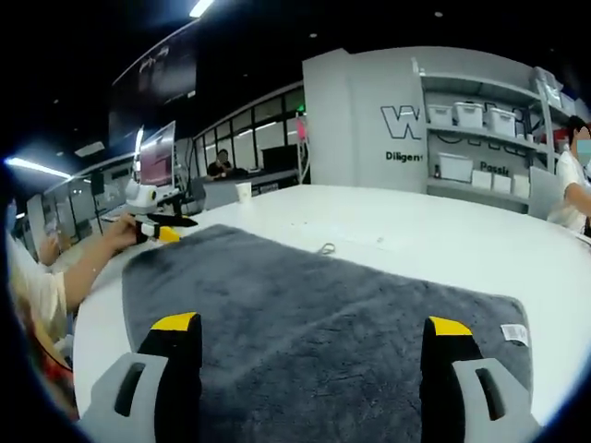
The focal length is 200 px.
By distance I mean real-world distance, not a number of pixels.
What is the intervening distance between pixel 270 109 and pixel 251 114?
2.021 ft

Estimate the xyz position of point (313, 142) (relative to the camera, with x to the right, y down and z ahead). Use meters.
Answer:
(0.111, -1.285, 2.651)

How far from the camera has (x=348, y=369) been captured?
13.8 cm

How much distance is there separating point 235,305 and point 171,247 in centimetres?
32.6

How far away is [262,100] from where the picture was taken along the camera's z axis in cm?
346.4

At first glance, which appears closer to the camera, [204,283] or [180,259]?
[204,283]

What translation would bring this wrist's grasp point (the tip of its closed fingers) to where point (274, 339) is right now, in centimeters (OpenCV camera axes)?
(-4.4, 5.7, 5.2)

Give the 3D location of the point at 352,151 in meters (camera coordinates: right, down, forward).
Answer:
(0.615, -1.048, 2.403)

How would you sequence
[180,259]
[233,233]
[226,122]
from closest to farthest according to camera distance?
[180,259]
[233,233]
[226,122]

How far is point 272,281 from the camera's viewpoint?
0.281m

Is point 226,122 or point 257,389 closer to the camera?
point 257,389

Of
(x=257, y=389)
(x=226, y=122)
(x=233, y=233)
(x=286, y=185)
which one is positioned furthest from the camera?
(x=226, y=122)

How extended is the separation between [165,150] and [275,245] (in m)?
0.538

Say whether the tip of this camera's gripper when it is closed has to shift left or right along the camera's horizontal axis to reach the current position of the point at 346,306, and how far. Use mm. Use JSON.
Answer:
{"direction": "right", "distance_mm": 37}

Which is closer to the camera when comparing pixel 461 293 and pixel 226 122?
pixel 461 293

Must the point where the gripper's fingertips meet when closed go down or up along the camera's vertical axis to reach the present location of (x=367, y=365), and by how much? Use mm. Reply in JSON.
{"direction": "down", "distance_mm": 65}

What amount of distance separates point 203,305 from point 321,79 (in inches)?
119.48

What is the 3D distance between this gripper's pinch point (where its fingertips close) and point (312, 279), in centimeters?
15.2

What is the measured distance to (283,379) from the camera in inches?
5.24

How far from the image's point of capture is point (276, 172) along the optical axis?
2.745m

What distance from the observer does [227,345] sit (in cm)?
16.9

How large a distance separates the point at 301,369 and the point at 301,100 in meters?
3.965

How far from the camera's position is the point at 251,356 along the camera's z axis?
0.517ft

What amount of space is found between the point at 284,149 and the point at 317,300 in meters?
3.616

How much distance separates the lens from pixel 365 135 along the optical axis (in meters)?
2.335

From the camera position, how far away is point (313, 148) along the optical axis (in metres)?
2.681

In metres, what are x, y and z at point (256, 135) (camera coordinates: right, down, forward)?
(-1.150, -2.217, 4.056)
